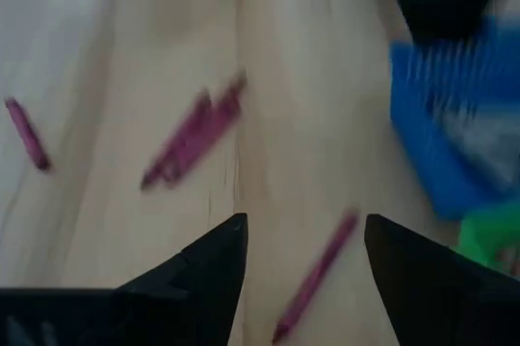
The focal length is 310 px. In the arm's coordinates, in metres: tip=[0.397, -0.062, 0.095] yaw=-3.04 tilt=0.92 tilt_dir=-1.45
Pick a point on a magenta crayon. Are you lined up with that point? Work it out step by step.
Magenta crayon: pixel (289, 321)
Going straight down, the gripper lands at: (302, 289)
Offset right in the picture ≈ -0.008 m
Offset up in the picture ≈ -0.016 m
Picture right, in the arm's axes = (cos(yaw), sin(yaw)) = (cos(-3.04), sin(-3.04)) = (-0.995, -0.101)
Picture up, in the arm's axes = (-sin(yaw), cos(yaw)) = (0.101, -0.995)
Move = offset right * picture right + offset up * picture up = -0.008 * (-0.995, -0.101) + (-0.016) * (0.101, -0.995) = (0.006, 0.017) m
New position = tip + move = (0.397, -0.062) + (0.006, 0.017) = (0.403, -0.045) m
Distance to move = sqrt(0.006^2 + 0.017^2) = 0.018 m
Lined up (within 0.02 m)? 0.018 < 0.02, so yes
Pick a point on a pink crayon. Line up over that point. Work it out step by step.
Pink crayon: pixel (23, 125)
Going straight down, the gripper lands at: (302, 289)
Offset right in the picture ≈ -0.218 m
Offset up in the picture ≈ 0.124 m
Picture right, in the arm's axes = (cos(yaw), sin(yaw)) = (cos(-3.04), sin(-3.04)) = (-0.995, -0.101)
Picture up, in the arm's axes = (-sin(yaw), cos(yaw)) = (0.101, -0.995)
Move = offset right * picture right + offset up * picture up = -0.218 * (-0.995, -0.101) + 0.124 * (0.101, -0.995) = (0.229, -0.101) m
New position = tip + move = (0.397, -0.062) + (0.229, -0.101) = (0.626, -0.163) m
Distance to move = sqrt(0.229^2 + (-0.101)^2) = 0.250 m
Lined up before the move (within 0.02 m)? 0.250 >= 0.02, so no
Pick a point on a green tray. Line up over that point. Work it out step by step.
Green tray: pixel (505, 225)
Going straight down, the gripper lands at: (302, 289)
Offset right in the picture ≈ 0.094 m
Offset up in the picture ≈ 0.016 m
Picture right, in the arm's axes = (cos(yaw), sin(yaw)) = (cos(-3.04), sin(-3.04)) = (-0.995, -0.101)
Picture up, in the arm's axes = (-sin(yaw), cos(yaw)) = (0.101, -0.995)
Move = offset right * picture right + offset up * picture up = 0.094 * (-0.995, -0.101) + 0.016 * (0.101, -0.995) = (-0.092, -0.025) m
New position = tip + move = (0.397, -0.062) + (-0.092, -0.025) = (0.305, -0.087) m
Distance to move = sqrt((-0.092)^2 + (-0.025)^2) = 0.095 m
Lined up before the move (within 0.02 m)? 0.095 >= 0.02, so no
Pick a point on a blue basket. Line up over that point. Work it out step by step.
Blue basket: pixel (498, 68)
Going straight down, the gripper lands at: (302, 289)
Offset right in the picture ≈ 0.145 m
Offset up in the picture ≈ 0.143 m
Picture right, in the arm's axes = (cos(yaw), sin(yaw)) = (cos(-3.04), sin(-3.04)) = (-0.995, -0.101)
Picture up, in the arm's axes = (-sin(yaw), cos(yaw)) = (0.101, -0.995)
Move = offset right * picture right + offset up * picture up = 0.145 * (-0.995, -0.101) + 0.143 * (0.101, -0.995) = (-0.130, -0.157) m
New position = tip + move = (0.397, -0.062) + (-0.130, -0.157) = (0.267, -0.219) m
Distance to move = sqrt((-0.130)^2 + (-0.157)^2) = 0.204 m
Lined up before the move (within 0.02 m)? 0.204 >= 0.02, so no
